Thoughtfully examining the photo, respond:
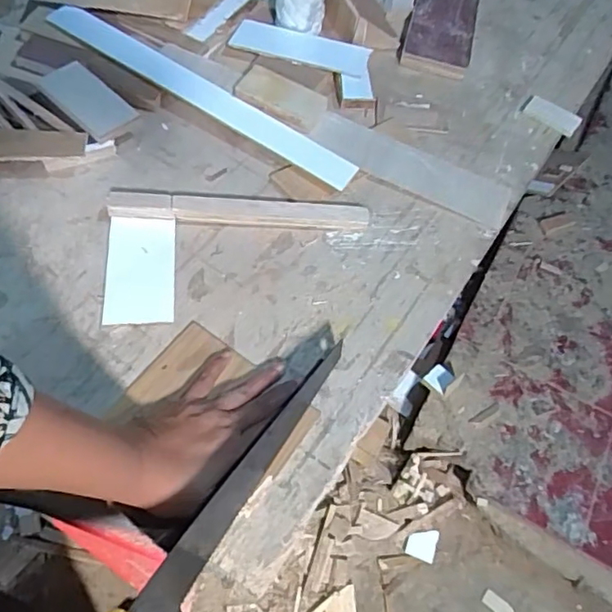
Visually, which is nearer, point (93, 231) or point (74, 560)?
point (93, 231)

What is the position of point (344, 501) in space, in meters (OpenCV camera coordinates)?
(0.075, 0.381, 1.106)

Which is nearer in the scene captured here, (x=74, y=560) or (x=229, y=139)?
(x=229, y=139)

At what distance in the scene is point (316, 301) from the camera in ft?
1.859

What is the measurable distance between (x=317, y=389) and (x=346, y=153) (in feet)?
0.943

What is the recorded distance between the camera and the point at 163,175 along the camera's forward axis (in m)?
0.634

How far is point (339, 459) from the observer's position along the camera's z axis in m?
0.489

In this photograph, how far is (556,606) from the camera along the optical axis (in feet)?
3.499

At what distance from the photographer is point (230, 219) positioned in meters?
0.598

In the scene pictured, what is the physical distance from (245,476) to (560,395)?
0.901 m

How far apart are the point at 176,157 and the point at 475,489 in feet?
2.643

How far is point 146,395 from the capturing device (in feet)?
1.630

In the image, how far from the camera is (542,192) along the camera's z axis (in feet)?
4.863

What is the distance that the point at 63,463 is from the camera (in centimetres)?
37.9

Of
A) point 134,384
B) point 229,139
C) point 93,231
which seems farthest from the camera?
point 229,139

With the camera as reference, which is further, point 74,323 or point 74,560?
point 74,560

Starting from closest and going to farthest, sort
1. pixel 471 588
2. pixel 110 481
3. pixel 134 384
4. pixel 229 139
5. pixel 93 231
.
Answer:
pixel 110 481
pixel 134 384
pixel 93 231
pixel 229 139
pixel 471 588

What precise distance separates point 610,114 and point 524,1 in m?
0.951

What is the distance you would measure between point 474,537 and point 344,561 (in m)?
0.259

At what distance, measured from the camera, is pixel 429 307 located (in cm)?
57.1

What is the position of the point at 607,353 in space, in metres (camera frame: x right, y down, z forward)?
(0.650, 0.103, 1.229)

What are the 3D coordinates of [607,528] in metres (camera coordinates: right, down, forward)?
(0.543, 0.400, 1.025)

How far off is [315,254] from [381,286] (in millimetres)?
77
